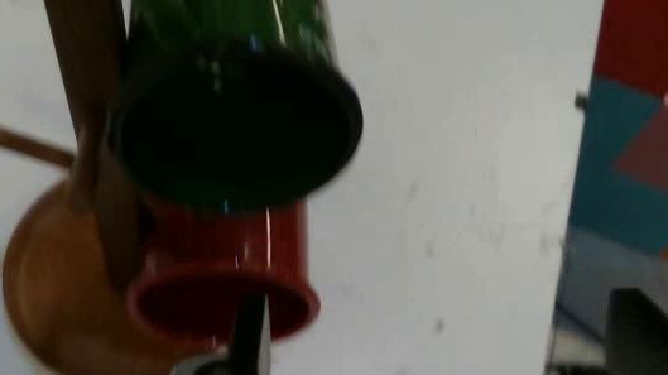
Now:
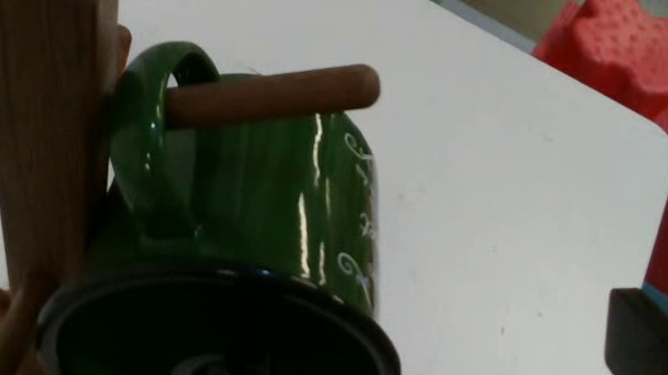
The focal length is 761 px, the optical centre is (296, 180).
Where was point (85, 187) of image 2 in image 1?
[115, 20]
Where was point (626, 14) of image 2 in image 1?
out of view
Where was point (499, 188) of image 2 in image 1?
[456, 12]
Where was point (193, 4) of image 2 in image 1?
out of view
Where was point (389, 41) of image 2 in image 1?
out of view
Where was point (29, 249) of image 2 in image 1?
[84, 86]
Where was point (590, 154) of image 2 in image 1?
out of view
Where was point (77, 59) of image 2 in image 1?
out of view
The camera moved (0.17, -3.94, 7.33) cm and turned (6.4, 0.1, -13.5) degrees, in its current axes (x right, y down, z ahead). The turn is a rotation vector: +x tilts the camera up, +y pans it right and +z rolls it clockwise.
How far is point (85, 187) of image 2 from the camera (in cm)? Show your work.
Match in image 1: (115, 20)
Lens distortion: small
Corrected for the turn = (115, 20) rotated by (-6.4, -0.1, 13.5) degrees = (149, 69)
Shift in y = 69 − 187 = -118 px
Pixels from centre = 69 − 180 = -111 px
Depth = (focal length × move down − pixels from centre × move ahead) / shift = (761 × (-3.94) − (-111) × 7.33) / (-118) = (-2998.34 − (-813.63)) / (-118) = -2184.71 / (-118) = 18.5 cm
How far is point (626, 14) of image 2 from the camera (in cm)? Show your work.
Match in image 1: out of view, so can't triangulate
Estimated depth ≈ 76.6 cm
